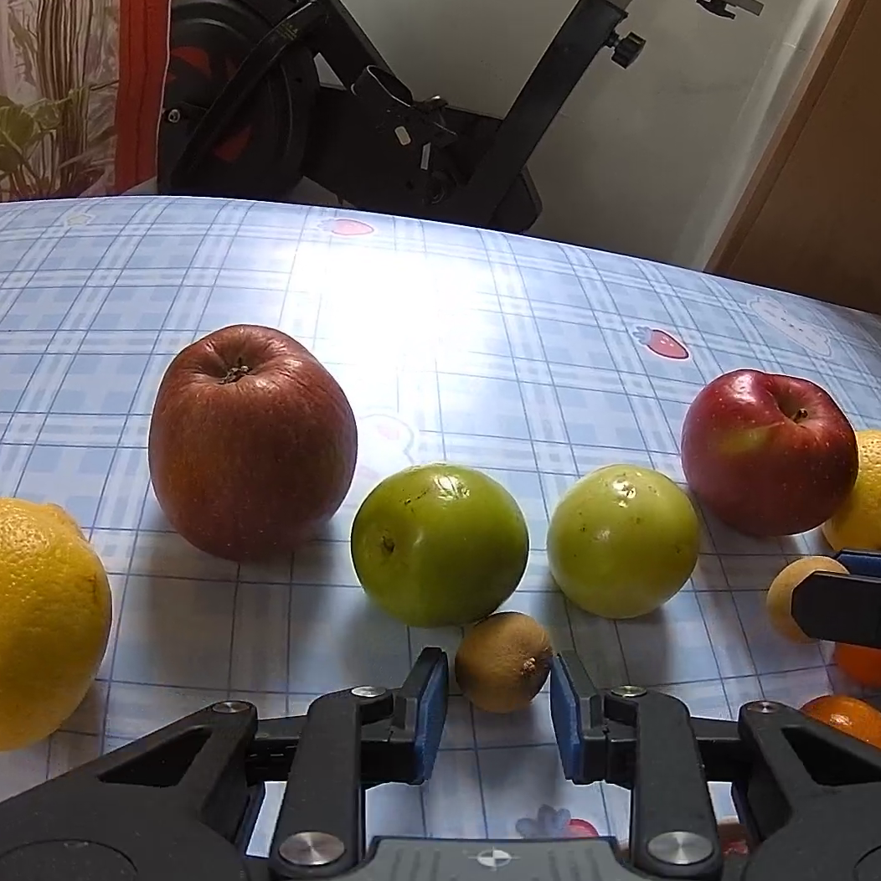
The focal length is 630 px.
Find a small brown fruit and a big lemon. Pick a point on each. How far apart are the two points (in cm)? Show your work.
Small brown fruit: pixel (505, 661), depth: about 14.9 cm
Big lemon: pixel (4, 623), depth: about 10.2 cm
Gap across the image: about 10.8 cm
Depth gap = 14.9 - 10.2 = 4.7 cm
Straight-line distance = sqrt(gap across the image^2 + depth gap^2) = sqrt(10.8^2 + 4.7^2) = 11.8 cm
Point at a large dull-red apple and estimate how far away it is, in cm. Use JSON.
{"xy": [251, 441], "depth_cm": 15.2}
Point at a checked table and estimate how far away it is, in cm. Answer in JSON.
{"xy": [90, 301], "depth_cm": 23.3}
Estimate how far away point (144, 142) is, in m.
0.761
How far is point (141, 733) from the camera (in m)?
0.142
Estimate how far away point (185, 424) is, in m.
0.154
